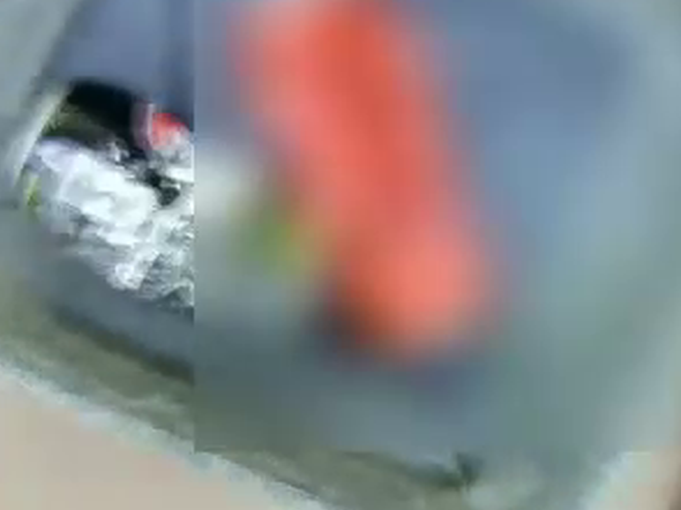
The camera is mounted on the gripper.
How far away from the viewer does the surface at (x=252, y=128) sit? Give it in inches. 11.1 inches
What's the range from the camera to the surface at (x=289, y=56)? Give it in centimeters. 26.8 centimeters
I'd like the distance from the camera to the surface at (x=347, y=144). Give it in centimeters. 27.0 centimeters
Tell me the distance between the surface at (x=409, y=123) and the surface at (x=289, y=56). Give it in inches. 1.8 inches
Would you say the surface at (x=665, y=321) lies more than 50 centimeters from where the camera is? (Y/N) N
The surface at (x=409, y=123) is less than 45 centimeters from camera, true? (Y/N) Y
